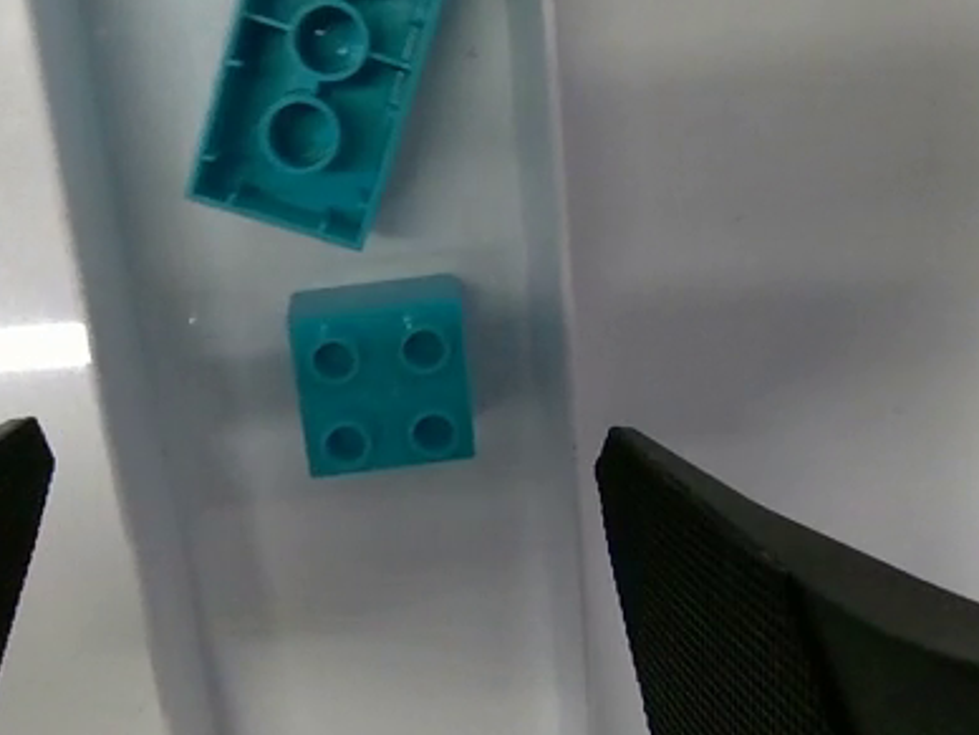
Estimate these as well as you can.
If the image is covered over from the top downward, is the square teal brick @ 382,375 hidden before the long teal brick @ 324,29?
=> No
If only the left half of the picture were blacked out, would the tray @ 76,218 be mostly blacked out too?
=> Yes
